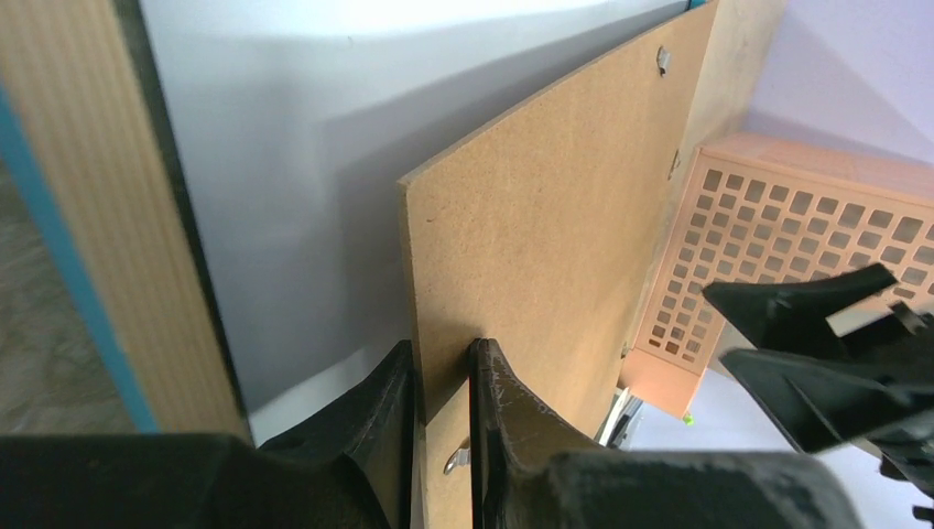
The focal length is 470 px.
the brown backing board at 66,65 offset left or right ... left: 5.5 cm
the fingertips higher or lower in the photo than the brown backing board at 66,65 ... lower
